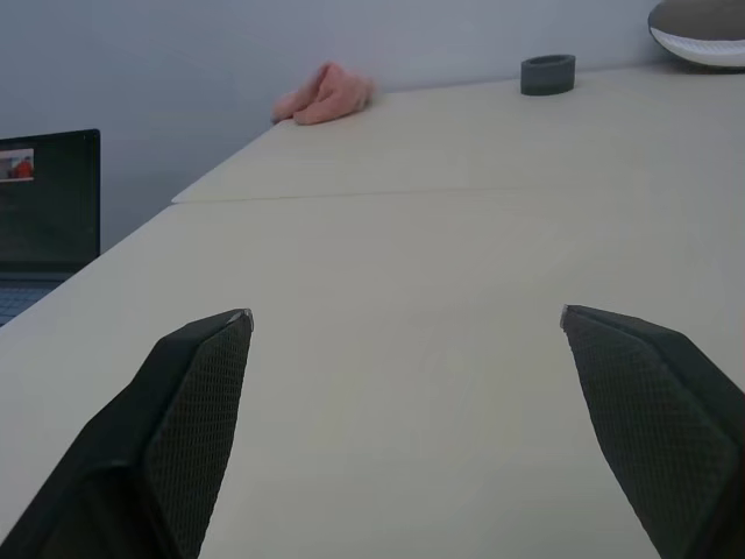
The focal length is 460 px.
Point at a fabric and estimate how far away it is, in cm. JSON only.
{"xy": [334, 93], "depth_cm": 63.8}
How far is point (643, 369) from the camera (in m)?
0.074
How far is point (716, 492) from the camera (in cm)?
5.9
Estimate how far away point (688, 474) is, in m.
0.064
